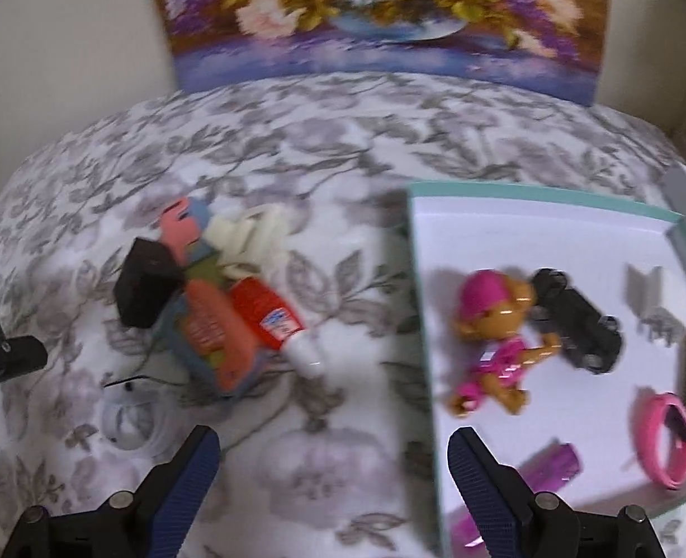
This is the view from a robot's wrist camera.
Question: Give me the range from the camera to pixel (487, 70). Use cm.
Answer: Roughly 36.3 cm.

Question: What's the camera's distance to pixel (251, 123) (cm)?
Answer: Roughly 34.3 cm.

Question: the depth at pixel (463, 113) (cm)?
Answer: Roughly 32.5 cm.

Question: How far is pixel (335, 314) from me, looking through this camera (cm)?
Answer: Roughly 21.0 cm.

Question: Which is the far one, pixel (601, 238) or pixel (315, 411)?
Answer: Pixel (601, 238).

